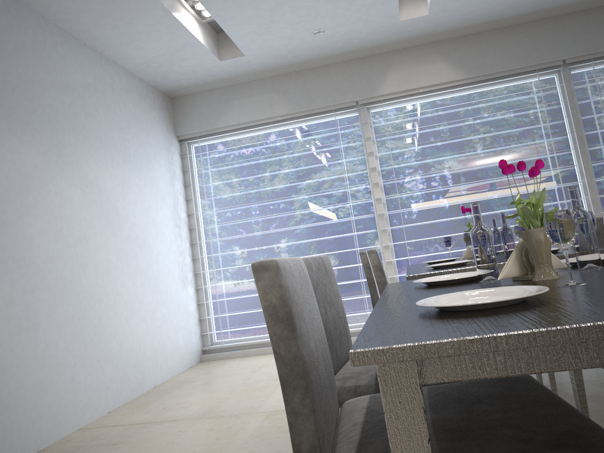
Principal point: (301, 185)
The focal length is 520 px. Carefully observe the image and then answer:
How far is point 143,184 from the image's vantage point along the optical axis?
4.21 m

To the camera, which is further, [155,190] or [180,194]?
[180,194]

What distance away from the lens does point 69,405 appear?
2.93 m

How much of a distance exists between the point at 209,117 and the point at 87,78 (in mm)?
1458

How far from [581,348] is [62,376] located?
9.74 ft

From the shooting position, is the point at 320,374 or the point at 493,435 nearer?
the point at 493,435

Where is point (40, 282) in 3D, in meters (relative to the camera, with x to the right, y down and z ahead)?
(-1.44, 0.53, 2.87)

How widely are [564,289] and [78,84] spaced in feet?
11.2

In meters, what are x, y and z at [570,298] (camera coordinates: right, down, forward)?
(0.41, 0.17, 0.79)

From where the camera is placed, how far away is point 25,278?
276cm

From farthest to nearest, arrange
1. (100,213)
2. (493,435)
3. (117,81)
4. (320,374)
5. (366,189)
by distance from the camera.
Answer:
(366,189), (117,81), (100,213), (320,374), (493,435)

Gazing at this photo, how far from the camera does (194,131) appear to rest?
499 centimetres

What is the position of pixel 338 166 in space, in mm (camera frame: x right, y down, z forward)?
(337, -180, 4844)

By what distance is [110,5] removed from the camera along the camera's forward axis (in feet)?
10.7

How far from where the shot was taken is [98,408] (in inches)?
125

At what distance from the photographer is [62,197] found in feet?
10.4

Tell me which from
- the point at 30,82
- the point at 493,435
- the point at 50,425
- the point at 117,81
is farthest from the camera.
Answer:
the point at 117,81

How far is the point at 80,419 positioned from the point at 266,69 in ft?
10.2

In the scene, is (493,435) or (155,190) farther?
(155,190)

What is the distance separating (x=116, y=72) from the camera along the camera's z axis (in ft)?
13.4

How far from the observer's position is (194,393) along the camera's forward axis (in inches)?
136

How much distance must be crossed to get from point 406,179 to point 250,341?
6.70 feet

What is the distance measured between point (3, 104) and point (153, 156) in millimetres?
1694
